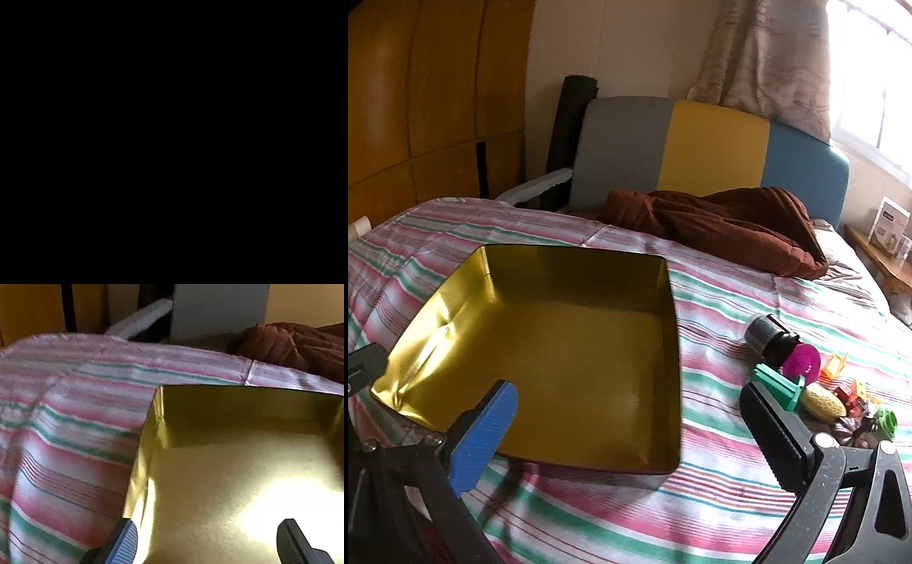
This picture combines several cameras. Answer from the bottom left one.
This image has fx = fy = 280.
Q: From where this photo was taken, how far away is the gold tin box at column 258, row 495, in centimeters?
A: Its depth is about 28.6 centimeters.
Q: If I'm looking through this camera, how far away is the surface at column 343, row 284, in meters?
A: Estimated at 0.785 meters.
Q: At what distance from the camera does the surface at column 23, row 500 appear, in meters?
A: Close to 0.284 meters.
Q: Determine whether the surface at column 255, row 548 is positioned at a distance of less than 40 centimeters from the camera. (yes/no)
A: yes
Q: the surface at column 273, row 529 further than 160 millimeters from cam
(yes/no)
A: yes
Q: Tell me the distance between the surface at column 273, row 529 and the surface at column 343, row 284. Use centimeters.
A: I get 97.6 centimeters.
